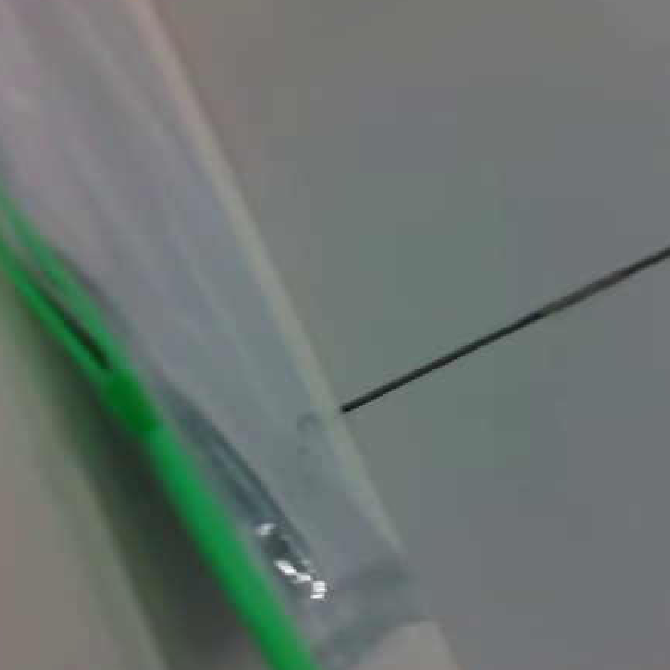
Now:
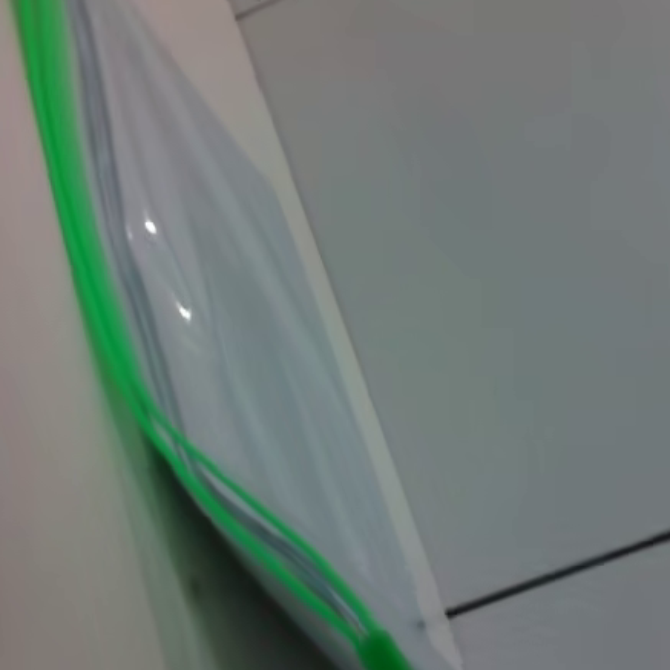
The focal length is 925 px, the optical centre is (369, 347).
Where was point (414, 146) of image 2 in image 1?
out of view
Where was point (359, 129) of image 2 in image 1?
out of view
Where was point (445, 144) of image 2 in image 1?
out of view
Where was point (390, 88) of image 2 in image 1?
out of view
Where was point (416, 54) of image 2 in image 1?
out of view
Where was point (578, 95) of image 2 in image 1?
out of view
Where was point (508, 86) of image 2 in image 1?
out of view
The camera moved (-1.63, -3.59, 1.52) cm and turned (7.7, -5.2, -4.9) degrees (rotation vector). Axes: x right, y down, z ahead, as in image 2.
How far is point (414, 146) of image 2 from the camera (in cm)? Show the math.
Same point in image 1: out of view, so can't triangulate
Estimated depth ~ 55.6 cm
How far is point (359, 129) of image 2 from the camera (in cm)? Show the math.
Same point in image 1: out of view, so can't triangulate
Estimated depth ~ 56.9 cm
